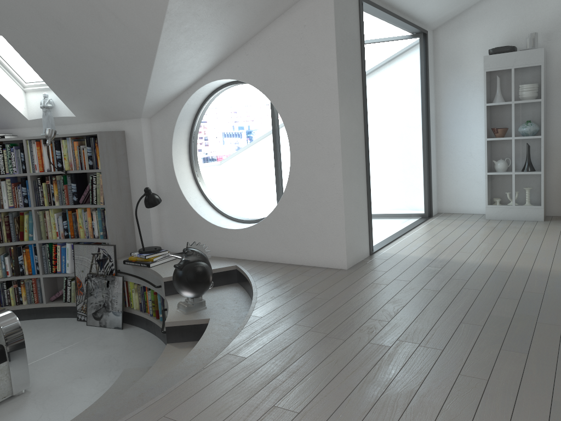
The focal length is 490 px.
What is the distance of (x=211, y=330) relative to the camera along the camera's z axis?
3520 millimetres

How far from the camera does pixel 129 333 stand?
4926mm

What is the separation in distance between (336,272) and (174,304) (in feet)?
4.63

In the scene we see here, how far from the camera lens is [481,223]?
5836mm

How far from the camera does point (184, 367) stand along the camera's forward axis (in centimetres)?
296

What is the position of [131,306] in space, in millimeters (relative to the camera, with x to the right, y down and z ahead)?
(-1588, 1172, 5167)

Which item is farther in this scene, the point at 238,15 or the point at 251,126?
the point at 251,126

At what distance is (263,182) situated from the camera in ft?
81.3

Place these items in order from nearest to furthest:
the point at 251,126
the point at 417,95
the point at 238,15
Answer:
the point at 238,15, the point at 417,95, the point at 251,126

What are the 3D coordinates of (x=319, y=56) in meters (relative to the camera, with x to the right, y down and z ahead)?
(0.33, -1.18, 4.09)

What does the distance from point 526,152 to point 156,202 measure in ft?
81.9

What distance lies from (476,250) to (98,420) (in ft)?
11.5

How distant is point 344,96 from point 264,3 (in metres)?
1.01

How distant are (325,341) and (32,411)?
2.33 m

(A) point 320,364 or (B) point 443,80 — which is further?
(B) point 443,80

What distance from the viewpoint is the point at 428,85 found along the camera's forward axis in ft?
20.5

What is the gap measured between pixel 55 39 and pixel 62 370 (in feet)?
9.31

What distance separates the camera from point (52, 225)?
5.44m

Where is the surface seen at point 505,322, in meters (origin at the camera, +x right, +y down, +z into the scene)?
(1.35, 0.75, 2.90)

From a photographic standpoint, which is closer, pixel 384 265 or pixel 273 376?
pixel 273 376

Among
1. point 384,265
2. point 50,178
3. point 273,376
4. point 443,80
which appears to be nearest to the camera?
point 273,376

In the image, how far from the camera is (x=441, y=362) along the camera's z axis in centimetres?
246

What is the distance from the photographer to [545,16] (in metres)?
5.76
